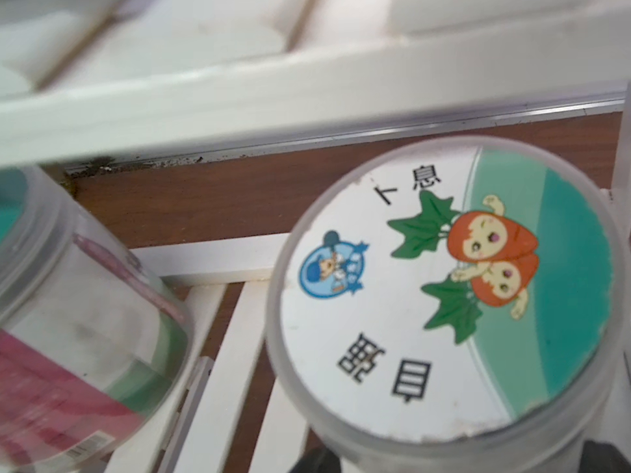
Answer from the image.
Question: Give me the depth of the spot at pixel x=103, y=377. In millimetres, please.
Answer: Roughly 199 millimetres from the viewpoint.

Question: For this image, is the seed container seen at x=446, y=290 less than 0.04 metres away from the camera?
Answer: No.

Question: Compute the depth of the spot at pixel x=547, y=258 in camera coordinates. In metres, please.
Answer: Looks like 0.092 metres.

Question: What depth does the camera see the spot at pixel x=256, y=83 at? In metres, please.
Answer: 0.057 metres from the camera.

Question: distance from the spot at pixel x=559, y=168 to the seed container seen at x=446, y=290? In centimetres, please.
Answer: The distance is about 4.5 centimetres.

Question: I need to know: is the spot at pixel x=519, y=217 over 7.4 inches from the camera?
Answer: No.

